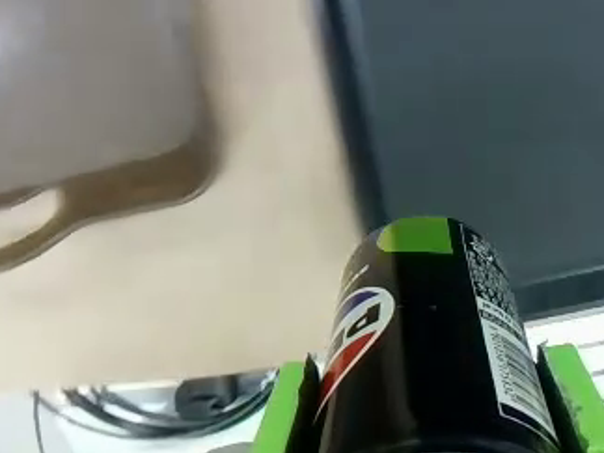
What's the distance to the brown tray near x=8, y=101 from the camera position? Use centimetres.
About 32.4 cm from the camera.
what depth is the spot at x=140, y=228 at
Use centimetres.
Looks like 34.4 cm.
What distance separates the slim dark drink can near x=427, y=325 from the spot at x=521, y=127? Use centimetres.
Estimated: 17.8 cm.
please estimate depth for the slim dark drink can near x=427, y=325
Use centimetres.
I'd say 14.2 cm.
Taking the spot at x=521, y=127 as the closer one, how much farther is the spot at x=243, y=304? Use centimetres.
About 6.2 cm.
